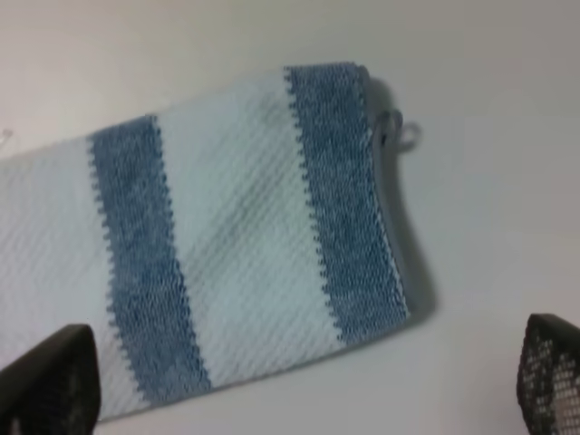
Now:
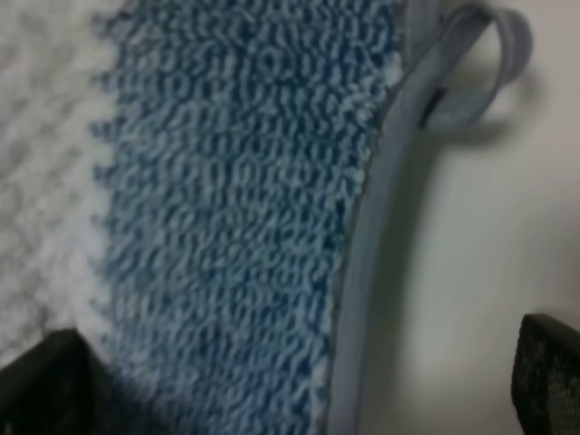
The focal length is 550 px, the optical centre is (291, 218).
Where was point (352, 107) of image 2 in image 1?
[362, 143]
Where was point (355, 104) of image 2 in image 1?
[363, 142]
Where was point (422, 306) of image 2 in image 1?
[411, 208]
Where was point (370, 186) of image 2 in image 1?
[374, 161]
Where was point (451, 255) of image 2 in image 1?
[413, 187]
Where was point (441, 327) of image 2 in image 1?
[420, 214]
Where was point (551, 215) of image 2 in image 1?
[440, 164]
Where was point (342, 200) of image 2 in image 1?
[368, 167]
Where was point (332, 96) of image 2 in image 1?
[356, 142]
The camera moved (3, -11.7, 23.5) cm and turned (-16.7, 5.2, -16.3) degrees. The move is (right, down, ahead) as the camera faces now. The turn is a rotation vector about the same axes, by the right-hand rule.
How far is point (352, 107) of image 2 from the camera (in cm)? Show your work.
Match in image 1: (362, 143)
Lens distortion: small
Corrected for the turn = (362, 143) rotated by (16.7, -5.2, 16.3) degrees = (359, -10)
Disparity in y = -10 - 107 = -117 px
Pixels from centre = -10 - 218 = -228 px
Depth = (focal length * move down - pixels from centre * move ahead) / disparity = (550 * (-11.7) - (-228) * 23.5) / (-117) = (-6435 - (-5358)) / (-117) = -1077 / (-117) = 9.2 cm
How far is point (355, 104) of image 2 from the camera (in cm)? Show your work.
Match in image 1: (363, 142)
Lens distortion: small
Corrected for the turn = (363, 142) rotated by (16.7, -5.2, 16.3) degrees = (360, -11)
Disparity in y = -11 - 104 = -115 px
Pixels from centre = -11 - 218 = -229 px
Depth = (focal length * move down - pixels from centre * move ahead) / disparity = (550 * (-11.7) - (-229) * 23.5) / (-115) = (-6435 - (-5381.5)) / (-115) = -1053.5 / (-115) = 9.2 cm
